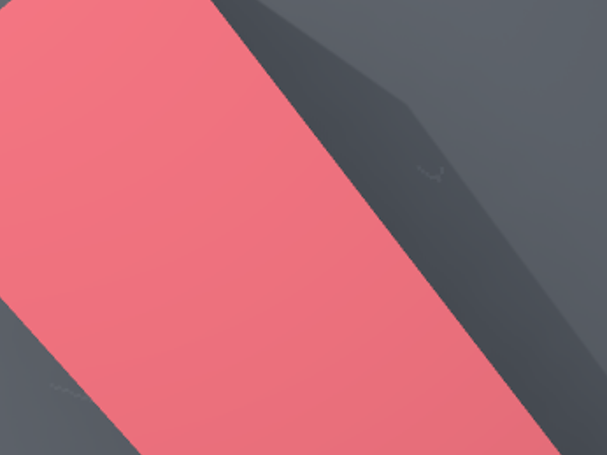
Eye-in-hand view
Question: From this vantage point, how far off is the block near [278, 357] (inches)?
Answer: Its depth is about 6.2 inches.

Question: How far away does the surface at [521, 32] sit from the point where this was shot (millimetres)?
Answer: Around 182 millimetres.

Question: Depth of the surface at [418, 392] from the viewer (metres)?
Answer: 0.160 metres from the camera.

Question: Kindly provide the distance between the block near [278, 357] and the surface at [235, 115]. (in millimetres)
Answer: That's roughly 40 millimetres.

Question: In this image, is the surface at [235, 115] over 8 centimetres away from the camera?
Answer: yep

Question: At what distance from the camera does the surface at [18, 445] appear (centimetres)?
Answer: Approximately 19.0 centimetres.

